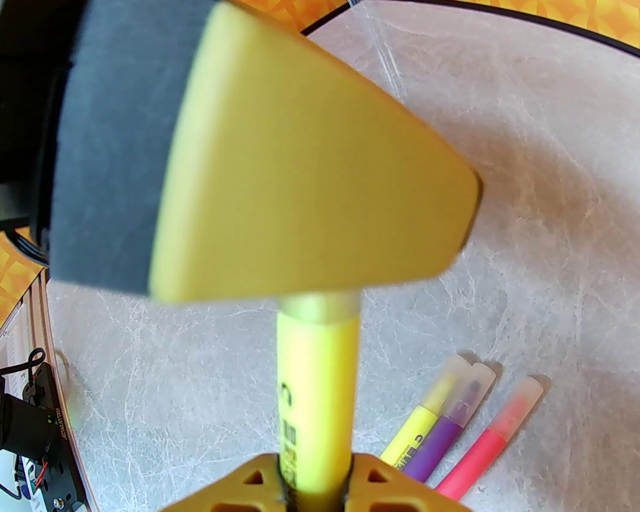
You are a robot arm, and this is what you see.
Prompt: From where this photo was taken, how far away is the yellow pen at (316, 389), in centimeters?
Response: 6.2 centimeters

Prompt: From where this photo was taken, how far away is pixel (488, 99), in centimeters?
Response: 33.3 centimeters

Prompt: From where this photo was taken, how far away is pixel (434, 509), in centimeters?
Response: 6.5 centimeters

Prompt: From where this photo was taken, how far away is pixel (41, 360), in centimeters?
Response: 35.6 centimeters

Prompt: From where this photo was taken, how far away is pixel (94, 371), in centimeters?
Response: 34.4 centimeters

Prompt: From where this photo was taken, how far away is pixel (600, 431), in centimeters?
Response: 16.1 centimeters

